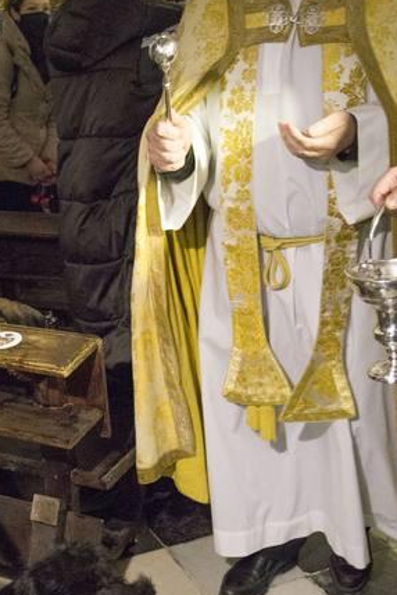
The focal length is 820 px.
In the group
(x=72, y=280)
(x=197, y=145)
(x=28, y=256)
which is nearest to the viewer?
(x=197, y=145)

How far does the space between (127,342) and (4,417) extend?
0.55 m

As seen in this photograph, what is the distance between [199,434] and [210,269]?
56 cm

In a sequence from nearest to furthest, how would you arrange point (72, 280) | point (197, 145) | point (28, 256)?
point (197, 145), point (72, 280), point (28, 256)

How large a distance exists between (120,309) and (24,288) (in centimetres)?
91

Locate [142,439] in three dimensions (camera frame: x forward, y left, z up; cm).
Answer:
(256, 18, -45)

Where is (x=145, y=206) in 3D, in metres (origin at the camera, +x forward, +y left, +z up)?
(2.45, 0.16, 0.27)

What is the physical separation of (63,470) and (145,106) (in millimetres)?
1204

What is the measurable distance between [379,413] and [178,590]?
0.90m

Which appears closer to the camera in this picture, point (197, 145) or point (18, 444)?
point (197, 145)

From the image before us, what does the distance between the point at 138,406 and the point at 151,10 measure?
1267mm

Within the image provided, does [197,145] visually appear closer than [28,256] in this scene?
Yes

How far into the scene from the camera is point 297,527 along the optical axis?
8.85ft

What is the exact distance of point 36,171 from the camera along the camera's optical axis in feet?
12.8

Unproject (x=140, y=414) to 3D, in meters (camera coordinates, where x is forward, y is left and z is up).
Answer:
(2.55, 0.18, -0.37)

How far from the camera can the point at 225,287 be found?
2534 mm

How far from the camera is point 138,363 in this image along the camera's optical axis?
2526 mm

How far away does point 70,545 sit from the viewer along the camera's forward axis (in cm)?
170

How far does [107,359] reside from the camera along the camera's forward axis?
293 cm

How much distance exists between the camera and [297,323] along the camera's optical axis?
8.27 feet

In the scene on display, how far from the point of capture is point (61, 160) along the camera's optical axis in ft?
9.34

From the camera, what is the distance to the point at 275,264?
2.47m

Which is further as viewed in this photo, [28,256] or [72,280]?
[28,256]
